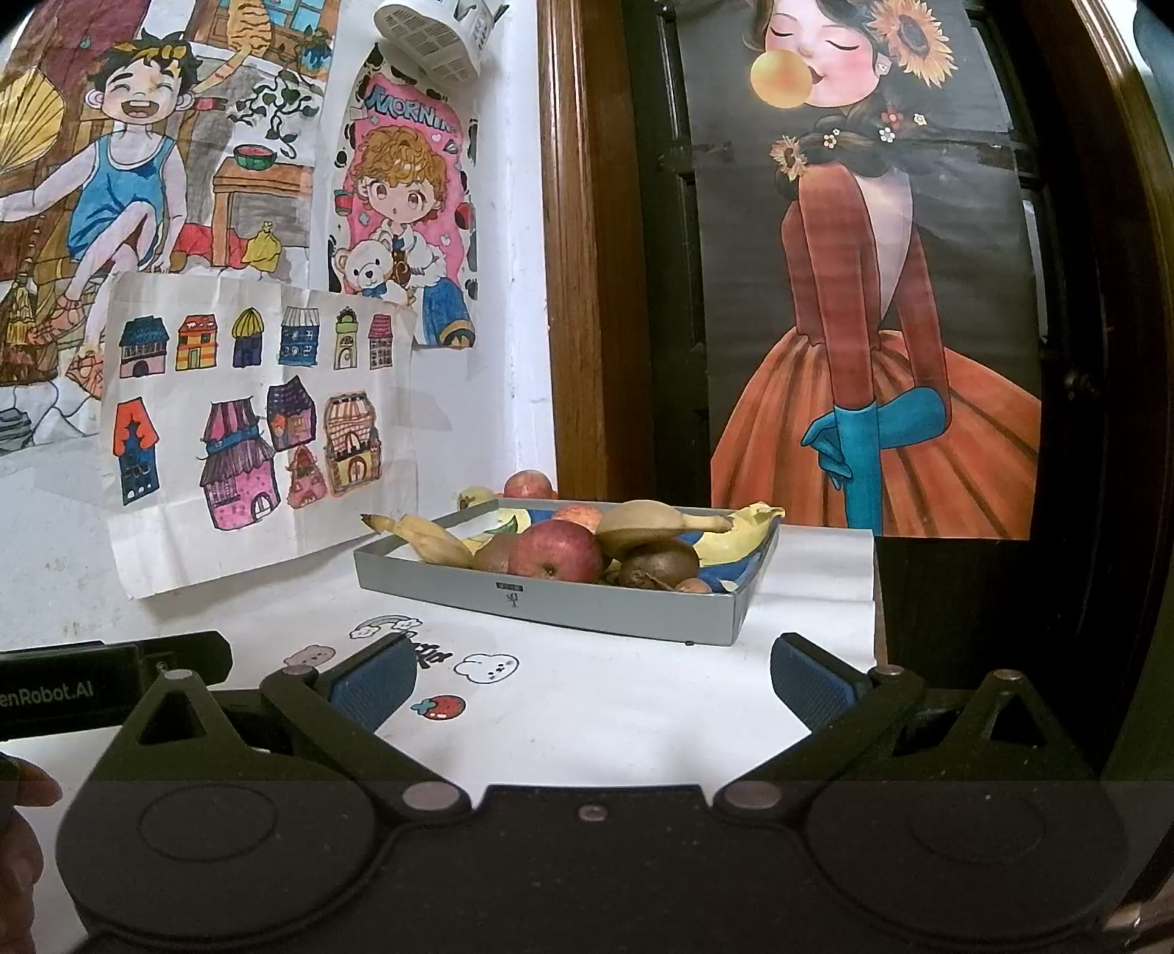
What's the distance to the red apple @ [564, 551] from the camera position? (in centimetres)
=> 39.1 cm.
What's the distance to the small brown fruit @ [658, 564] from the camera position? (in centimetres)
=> 39.7 cm.
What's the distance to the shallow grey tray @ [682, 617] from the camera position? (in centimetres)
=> 34.8 cm.
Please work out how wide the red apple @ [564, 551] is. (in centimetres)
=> 4.3 cm.
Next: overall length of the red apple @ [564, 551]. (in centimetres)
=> 6.5 cm.
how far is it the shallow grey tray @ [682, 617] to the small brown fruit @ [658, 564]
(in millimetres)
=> 59 mm.
